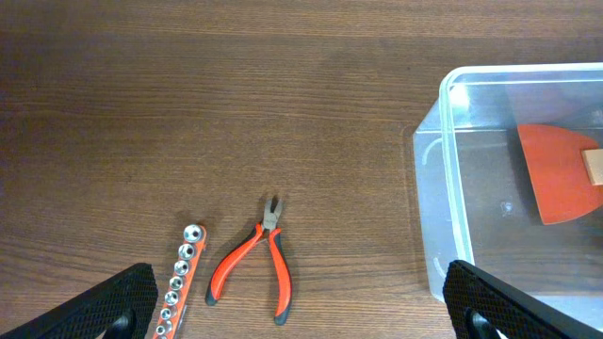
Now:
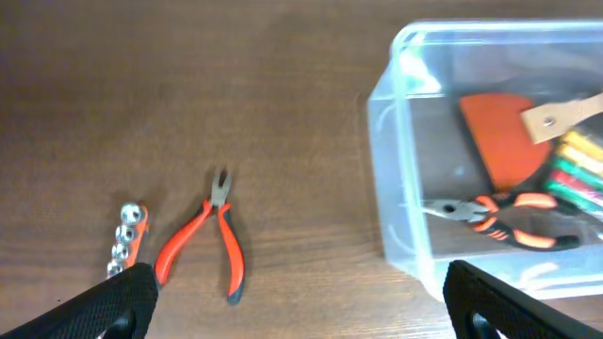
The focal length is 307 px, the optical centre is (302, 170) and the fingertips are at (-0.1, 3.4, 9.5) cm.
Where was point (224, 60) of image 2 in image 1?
[278, 94]
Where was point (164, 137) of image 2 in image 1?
[223, 164]
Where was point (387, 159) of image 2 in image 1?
[432, 192]
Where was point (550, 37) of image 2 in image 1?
out of view
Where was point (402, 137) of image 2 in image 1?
[450, 169]
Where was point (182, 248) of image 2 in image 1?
[235, 267]
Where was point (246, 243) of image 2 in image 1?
[294, 266]
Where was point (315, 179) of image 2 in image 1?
[361, 208]
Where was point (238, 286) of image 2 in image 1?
[285, 308]
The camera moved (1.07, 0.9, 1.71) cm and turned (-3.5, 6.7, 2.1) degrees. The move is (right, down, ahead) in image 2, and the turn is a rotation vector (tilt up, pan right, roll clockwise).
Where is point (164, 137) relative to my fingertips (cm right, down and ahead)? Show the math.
In image 1: (223, 164)
Lens distortion: small
Corrected for the turn = (223, 164) rotated by (3.5, -6.7, -2.1) degrees = (183, 148)
Shift in x = 183 − 164 = 19 px
Pixels from centre = 183 − 302 = -119 px
Depth = (focal length × move right − pixels from centre × move ahead) ÷ shift = (307 × 1.07 − (-119) × 1.71) ÷ 19 = (328.49 − (-203.49)) ÷ 19 = 531.98 ÷ 19 = 28.0 cm
Right of the camera = (x − centre x) × depth ÷ focal length = (164 − 302) × 28.0 ÷ 307 = -12.6 cm
Down from the camera = (y − centre y) × depth ÷ focal length = (137 − 170) × 28.0 ÷ 307 = -3.0 cm
From the fingertips = (right, down, depth) − fingertips = (-12.6, -3.0, 28.0) − (-0.1, 3.4, 9.5) = (-12.5, -6.4, 18.5) cm
Is that point where the fingertips would close? no
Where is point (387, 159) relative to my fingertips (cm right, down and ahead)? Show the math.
In image 1: (432, 192)
Lens distortion: small
Corrected for the turn = (432, 192) rotated by (3.5, -6.7, -2.1) degrees = (392, 169)
Shift in y = 169 − 159 = 10 px
Pixels from centre = 169 − 170 = -1 px
Depth = (focal length × move down − pixels from centre × move ahead) ÷ shift = (307 × 0.9 − (-1) × 1.71) ÷ 10 = (276.3 − (-1.71)) ÷ 10 = 278.01 ÷ 10 = 27.8 cm
Right of the camera = (x − centre x) × depth ÷ focal length = (387 − 302) × 27.8 ÷ 307 = 7.7 cm
Down from the camera = (y − centre y) × depth ÷ focal length = (159 − 170) × 27.8 ÷ 307 = -1.0 cm
From the fingertips = (right, down, depth) − fingertips = (7.7, -1.0, 27.8) − (-0.1, 3.4, 9.5) = (7.8, -4.4, 18.3) cm
Is that point where the fingertips would close? no
